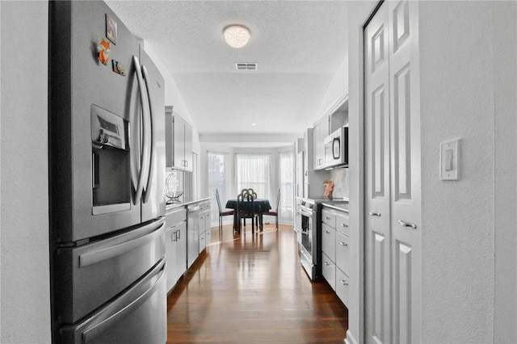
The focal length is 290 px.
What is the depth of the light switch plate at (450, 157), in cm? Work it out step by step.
Edge pixels: (449, 140), (449, 181)
True span: about 12.6 cm
Apparent span = 181 - 140 = 41 px
Depth = focal length * true span / apparent span = 290 * 12.6 / 41 = 89.1 cm
